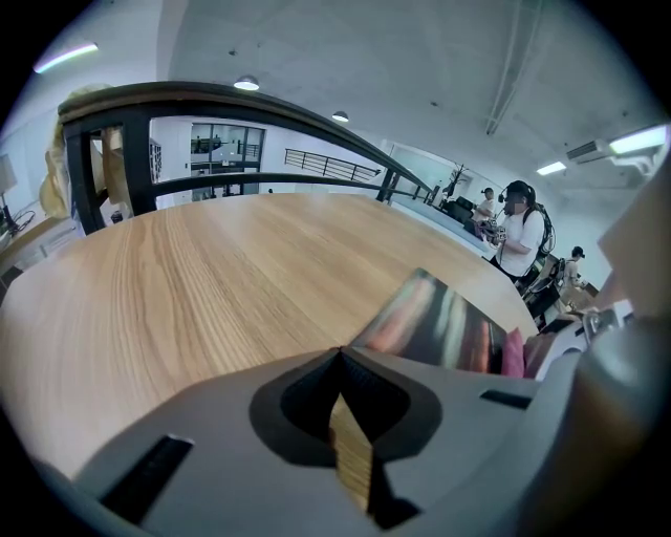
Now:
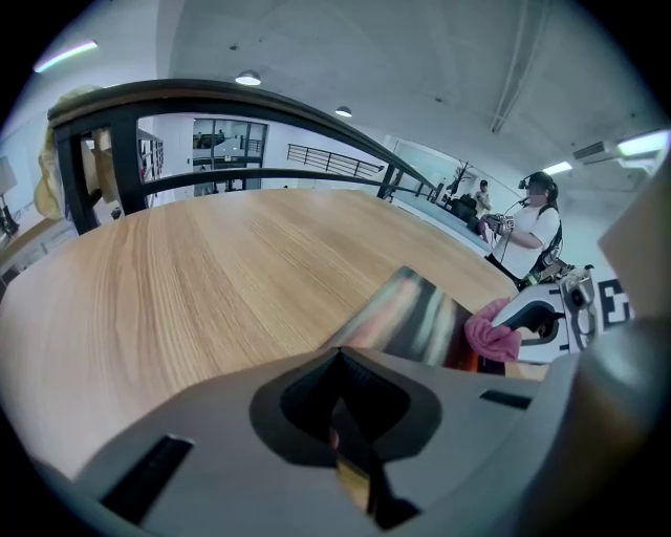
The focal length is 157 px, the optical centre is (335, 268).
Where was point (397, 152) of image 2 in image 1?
[394, 156]
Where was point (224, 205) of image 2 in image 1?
[241, 205]
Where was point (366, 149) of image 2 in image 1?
[364, 153]
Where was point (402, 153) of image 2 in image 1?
[398, 157]
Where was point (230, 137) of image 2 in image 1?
[227, 142]
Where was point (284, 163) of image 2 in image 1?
[282, 167]
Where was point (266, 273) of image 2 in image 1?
[298, 268]
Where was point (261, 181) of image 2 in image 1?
[259, 186]
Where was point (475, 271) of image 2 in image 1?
[474, 268]
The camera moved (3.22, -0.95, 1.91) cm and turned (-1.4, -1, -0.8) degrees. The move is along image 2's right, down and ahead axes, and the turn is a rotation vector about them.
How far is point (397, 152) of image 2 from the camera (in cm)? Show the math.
Same point in image 1: (394, 156)
Lens distortion: too large to triangulate
Depth ≈ 422.2 cm
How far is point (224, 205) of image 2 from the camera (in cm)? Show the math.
Same point in image 1: (241, 205)
Lens distortion: too large to triangulate
Depth ≈ 24.9 cm
